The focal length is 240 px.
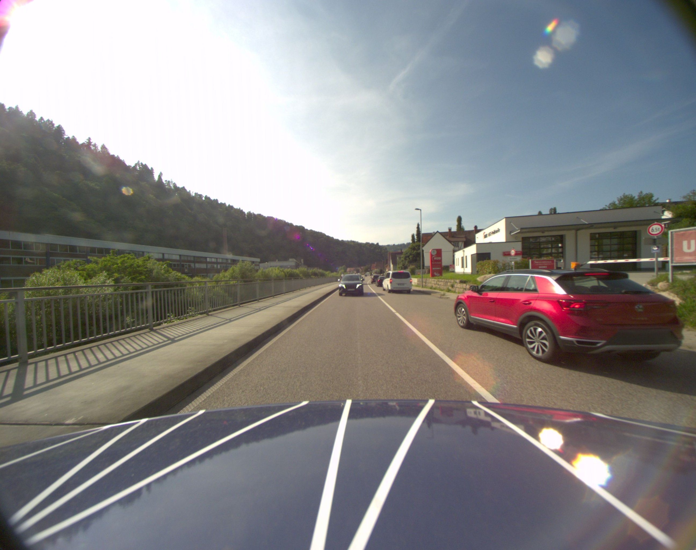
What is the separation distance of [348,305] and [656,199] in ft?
224

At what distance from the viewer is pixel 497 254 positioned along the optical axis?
2468cm

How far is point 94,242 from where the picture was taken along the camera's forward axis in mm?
49218

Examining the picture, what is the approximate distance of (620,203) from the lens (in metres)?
51.5

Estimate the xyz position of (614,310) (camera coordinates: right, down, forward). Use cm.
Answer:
(326, 40, 300)

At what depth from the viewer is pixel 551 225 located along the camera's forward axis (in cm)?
2564

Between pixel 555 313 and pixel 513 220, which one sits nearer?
pixel 555 313

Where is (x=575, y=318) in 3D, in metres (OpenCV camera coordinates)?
(3.16, 0.57, 3.41)

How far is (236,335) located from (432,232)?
60.4 metres

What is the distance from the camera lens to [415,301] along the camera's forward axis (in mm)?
15166

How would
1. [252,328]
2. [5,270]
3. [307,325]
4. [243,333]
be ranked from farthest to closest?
[5,270], [307,325], [252,328], [243,333]

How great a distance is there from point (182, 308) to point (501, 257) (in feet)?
88.1

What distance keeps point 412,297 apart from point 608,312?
47.4ft

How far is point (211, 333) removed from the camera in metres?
6.50

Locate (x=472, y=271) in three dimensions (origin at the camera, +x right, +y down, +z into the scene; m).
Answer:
(13.93, -0.66, 27.61)

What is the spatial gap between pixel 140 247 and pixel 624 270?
85.8m

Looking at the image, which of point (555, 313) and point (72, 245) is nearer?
point (555, 313)

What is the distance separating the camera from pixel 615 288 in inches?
126

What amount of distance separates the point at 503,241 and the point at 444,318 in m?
23.8

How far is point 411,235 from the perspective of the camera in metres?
79.5

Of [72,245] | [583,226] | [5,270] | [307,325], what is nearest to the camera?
[307,325]

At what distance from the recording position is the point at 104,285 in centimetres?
2240

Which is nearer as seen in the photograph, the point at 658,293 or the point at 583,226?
the point at 658,293
